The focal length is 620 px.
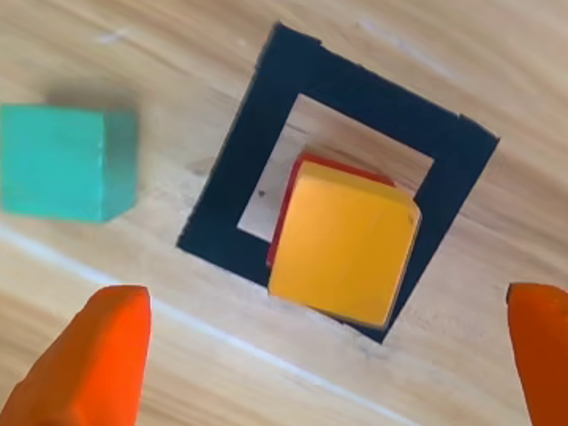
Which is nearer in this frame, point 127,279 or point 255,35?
point 255,35

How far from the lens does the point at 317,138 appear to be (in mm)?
262

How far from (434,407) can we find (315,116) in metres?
0.14

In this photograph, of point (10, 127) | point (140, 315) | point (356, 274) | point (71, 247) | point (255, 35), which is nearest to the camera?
point (140, 315)

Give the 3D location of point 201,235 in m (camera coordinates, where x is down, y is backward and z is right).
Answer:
(0.010, -0.273, -0.036)

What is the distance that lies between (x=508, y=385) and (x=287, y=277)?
146 millimetres

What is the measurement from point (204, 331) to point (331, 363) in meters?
0.06

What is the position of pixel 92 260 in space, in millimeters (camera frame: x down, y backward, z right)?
(22, -279, -86)

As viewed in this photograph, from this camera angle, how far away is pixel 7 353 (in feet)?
0.95

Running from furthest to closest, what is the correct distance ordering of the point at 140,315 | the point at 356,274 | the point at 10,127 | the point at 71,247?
the point at 71,247 → the point at 10,127 → the point at 356,274 → the point at 140,315

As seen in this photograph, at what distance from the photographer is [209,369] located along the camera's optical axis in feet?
0.93

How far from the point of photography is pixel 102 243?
277mm

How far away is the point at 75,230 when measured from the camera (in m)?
0.28

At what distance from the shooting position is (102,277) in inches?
11.04

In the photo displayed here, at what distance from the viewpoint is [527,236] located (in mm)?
262

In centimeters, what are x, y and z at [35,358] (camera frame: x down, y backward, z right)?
(6.9, -29.0, -11.7)

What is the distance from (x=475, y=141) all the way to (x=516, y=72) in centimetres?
3.1

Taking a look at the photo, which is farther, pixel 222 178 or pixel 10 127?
pixel 222 178

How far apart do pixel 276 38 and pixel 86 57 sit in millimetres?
79

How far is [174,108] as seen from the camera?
264mm

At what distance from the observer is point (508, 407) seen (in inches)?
10.91

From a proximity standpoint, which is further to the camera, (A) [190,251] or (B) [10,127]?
(A) [190,251]

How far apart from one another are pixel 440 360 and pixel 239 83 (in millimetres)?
150
